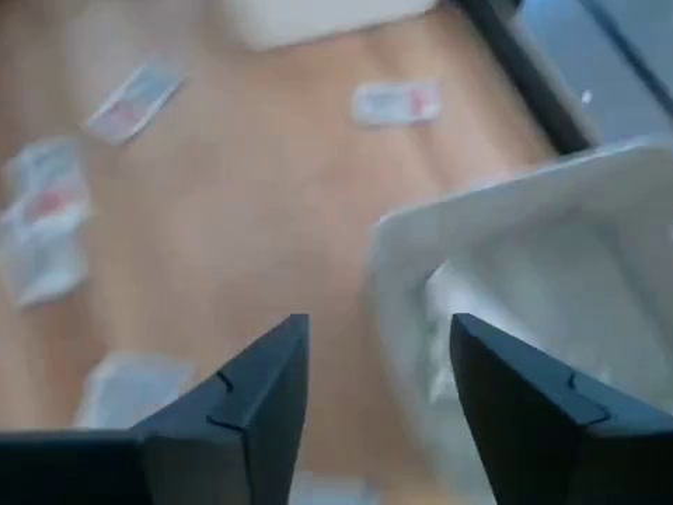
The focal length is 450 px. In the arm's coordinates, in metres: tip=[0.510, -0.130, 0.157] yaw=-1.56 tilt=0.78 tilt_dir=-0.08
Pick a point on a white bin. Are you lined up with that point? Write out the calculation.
White bin: at (589, 293)
Where the gripper would land if lowered straight down: (340, 397)
Error right in the image ~ 0.160 m
Error up in the image ~ 0.064 m
Image right, in the arm's axes = (cos(yaw), sin(yaw)) = (cos(-1.56), sin(-1.56)) = (0.011, -1.000)
Image up, in the arm's axes = (-sin(yaw), cos(yaw)) = (1.000, 0.011)
Move = error right * image right + error up * image up = 0.160 * (0.011, -1.000) + 0.064 * (1.000, 0.011) = (0.066, -0.159) m
Target = tip + move = (0.510, -0.130) + (0.066, -0.159) = (0.576, -0.289) m
Distance to move = sqrt(0.066**2 + (-0.159)**2) = 0.172 m
Lined up (within 0.02 m)? 0.172 >= 0.02, so no
